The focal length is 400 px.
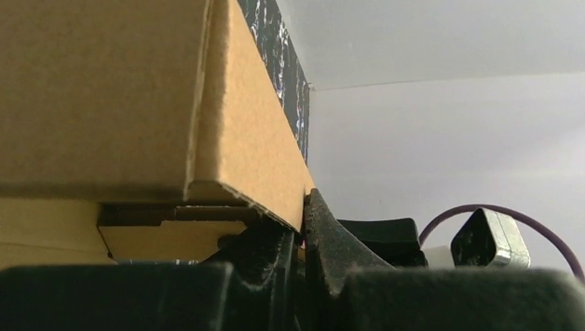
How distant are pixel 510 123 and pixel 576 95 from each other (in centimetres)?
15.3

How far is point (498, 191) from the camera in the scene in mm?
817

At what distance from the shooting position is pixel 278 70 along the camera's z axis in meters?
0.664

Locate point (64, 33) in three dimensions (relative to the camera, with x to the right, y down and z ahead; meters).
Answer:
(-0.035, -0.020, 0.061)

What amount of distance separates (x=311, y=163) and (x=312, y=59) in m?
0.232

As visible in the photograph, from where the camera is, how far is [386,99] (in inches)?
36.97

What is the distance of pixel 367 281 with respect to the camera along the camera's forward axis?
0.111 feet

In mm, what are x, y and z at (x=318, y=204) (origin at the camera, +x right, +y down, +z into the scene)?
(8, 12, 126)

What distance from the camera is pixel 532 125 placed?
33.20 inches

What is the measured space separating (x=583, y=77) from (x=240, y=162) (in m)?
1.037

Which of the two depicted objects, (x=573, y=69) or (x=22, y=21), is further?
(x=573, y=69)

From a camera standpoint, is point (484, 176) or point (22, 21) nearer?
point (22, 21)

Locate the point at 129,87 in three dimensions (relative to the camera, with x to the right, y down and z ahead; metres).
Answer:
(-0.023, -0.011, 0.058)

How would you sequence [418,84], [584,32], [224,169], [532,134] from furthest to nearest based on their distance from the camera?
[418,84] > [532,134] > [584,32] > [224,169]

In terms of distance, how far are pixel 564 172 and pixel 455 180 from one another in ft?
0.706

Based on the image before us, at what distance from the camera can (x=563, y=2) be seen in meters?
0.667

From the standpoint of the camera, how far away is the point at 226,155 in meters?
0.058

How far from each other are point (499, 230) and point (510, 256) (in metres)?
0.019

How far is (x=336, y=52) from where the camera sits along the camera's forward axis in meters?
0.842

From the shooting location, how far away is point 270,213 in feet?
0.290

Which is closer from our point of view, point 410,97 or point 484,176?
point 484,176

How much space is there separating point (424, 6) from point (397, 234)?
572 mm

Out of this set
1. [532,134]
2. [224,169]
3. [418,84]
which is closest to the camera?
[224,169]
